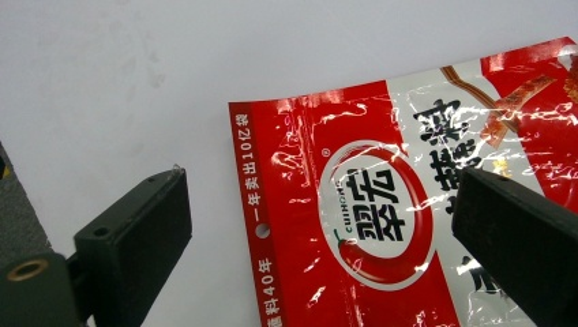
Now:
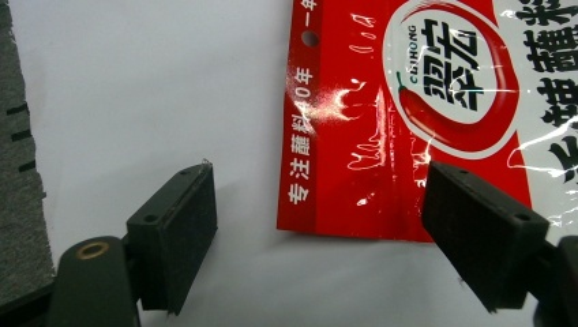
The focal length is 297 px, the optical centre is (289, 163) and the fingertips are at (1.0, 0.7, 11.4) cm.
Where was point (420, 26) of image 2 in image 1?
[345, 179]
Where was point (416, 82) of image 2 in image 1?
[351, 231]
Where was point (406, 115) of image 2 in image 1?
[347, 264]
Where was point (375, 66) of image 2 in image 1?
[317, 232]
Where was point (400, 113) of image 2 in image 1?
[341, 265]
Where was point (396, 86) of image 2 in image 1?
[335, 243]
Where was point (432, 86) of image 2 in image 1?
[364, 229]
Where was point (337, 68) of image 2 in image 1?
[288, 247]
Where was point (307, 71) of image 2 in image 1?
[266, 260]
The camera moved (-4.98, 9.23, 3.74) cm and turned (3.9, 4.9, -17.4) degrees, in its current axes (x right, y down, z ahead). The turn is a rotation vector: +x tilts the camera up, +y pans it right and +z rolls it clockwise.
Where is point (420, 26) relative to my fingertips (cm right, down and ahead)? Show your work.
Match in image 1: (345, 179)
Lens distortion: small
Without the rotation = (345, 179) rotated by (-3.9, -4.9, 17.4) degrees = (309, 211)
Shift in y = 211 − 26 = 185 px
Pixels from centre = 211 − 163 = 48 px
Depth = (focal length × move down − pixels from centre × move ahead) ÷ shift = (297 × 9.23 − 48 × 3.74) ÷ 185 = (2741.31 − 179.52) ÷ 185 = 2561.79 ÷ 185 = 13.8 cm
Right of the camera = (x − centre x) × depth ÷ focal length = (420 − 289) × 13.8 ÷ 297 = 6.1 cm
Down from the camera = (y − centre y) × depth ÷ focal length = (26 − 163) × 13.8 ÷ 297 = -6.4 cm
From the fingertips = (right, down, depth) − fingertips = (6.1, -6.4, 13.8) − (1.0, 0.7, 11.4) = (5.1, -7.1, 2.4) cm
Would closing now pinch that exact spot? no
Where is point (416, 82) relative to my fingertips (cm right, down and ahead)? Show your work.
Match in image 1: (351, 231)
Lens distortion: small
Without the rotation = (351, 231) rotated by (-3.9, -4.9, 17.4) degrees = (300, 263)
Shift in y = 263 − 82 = 181 px
Pixels from centre = 263 − 163 = 100 px
Depth = (focal length × move down − pixels from centre × move ahead) ÷ shift = (297 × 9.23 − 100 × 3.74) ÷ 181 = (2741.31 − 374) ÷ 181 = 2367.31 ÷ 181 = 13.1 cm
Right of the camera = (x − centre x) × depth ÷ focal length = (416 − 289) × 13.1 ÷ 297 = 5.6 cm
Down from the camera = (y − centre y) × depth ÷ focal length = (82 − 163) × 13.1 ÷ 297 = -3.6 cm
From the fingertips = (right, down, depth) − fingertips = (5.6, -3.6, 13.1) − (1.0, 0.7, 11.4) = (4.6, -4.3, 1.7) cm
Would closing now pinch that exact spot? no
